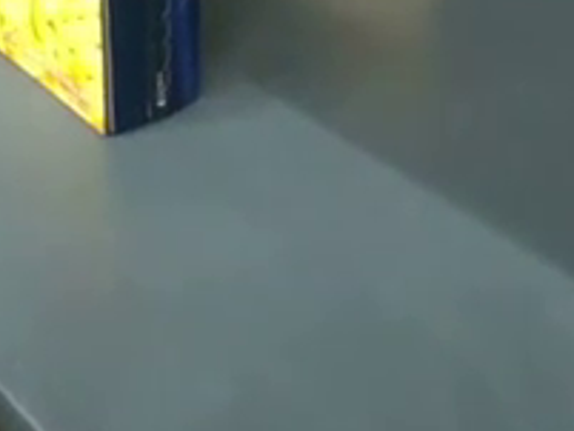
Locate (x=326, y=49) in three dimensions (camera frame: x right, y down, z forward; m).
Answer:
(0.012, -0.053, 0.300)

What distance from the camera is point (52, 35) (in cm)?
25.2

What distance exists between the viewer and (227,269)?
0.732 ft

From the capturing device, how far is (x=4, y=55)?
0.284 meters

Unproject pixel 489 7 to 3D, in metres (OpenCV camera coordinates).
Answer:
(0.069, -0.072, 0.331)

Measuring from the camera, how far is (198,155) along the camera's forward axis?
25.3 centimetres

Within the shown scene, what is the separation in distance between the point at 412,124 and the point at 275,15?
70 millimetres

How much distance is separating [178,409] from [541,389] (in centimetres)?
7.7

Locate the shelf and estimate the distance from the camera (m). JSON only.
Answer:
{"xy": [409, 369], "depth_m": 0.206}

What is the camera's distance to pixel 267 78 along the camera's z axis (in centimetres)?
28.4

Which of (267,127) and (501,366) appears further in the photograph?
(267,127)

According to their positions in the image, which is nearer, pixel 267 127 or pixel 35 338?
pixel 35 338

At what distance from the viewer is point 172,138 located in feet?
0.849

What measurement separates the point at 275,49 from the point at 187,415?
14.3 cm

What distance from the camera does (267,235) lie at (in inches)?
9.16

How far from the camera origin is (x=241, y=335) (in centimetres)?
20.9

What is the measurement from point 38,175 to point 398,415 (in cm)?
11.2
